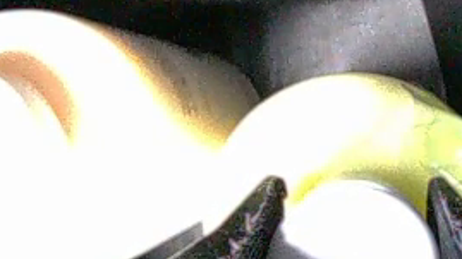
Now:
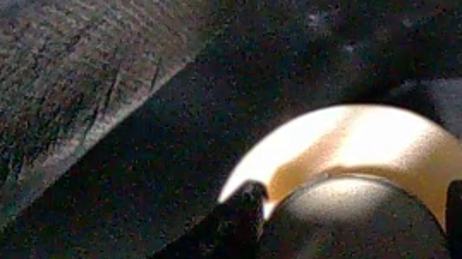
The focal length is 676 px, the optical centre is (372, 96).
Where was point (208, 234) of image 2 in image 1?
on the gripper
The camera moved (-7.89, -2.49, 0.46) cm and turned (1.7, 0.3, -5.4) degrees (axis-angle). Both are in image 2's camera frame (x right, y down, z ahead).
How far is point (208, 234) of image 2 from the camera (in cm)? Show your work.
Same point in image 1: it moves with the camera, so can't triangulate
Depth by eye ≈ 10.4 cm
